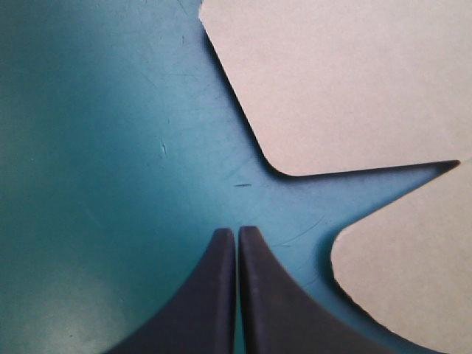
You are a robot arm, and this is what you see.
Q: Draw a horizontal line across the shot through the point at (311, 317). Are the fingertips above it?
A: yes
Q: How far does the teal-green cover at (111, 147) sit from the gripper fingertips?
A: approximately 12.5cm
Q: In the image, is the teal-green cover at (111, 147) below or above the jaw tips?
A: above
